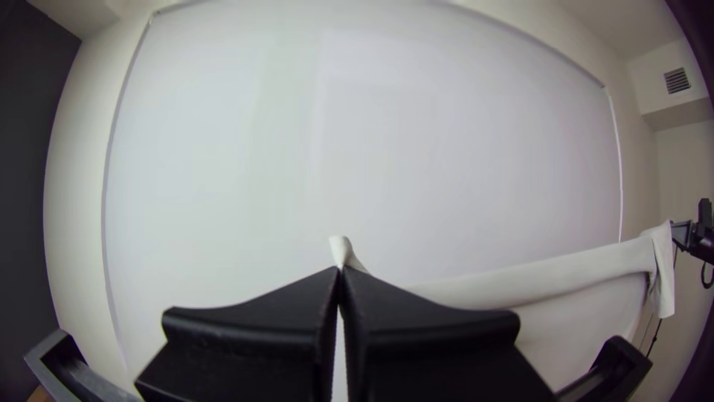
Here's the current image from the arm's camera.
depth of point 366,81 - 20 inches
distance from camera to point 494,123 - 20 inches
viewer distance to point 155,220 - 20 inches
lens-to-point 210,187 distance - 20 inches
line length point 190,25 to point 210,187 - 18 inches
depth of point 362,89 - 20 inches
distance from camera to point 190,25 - 19 inches
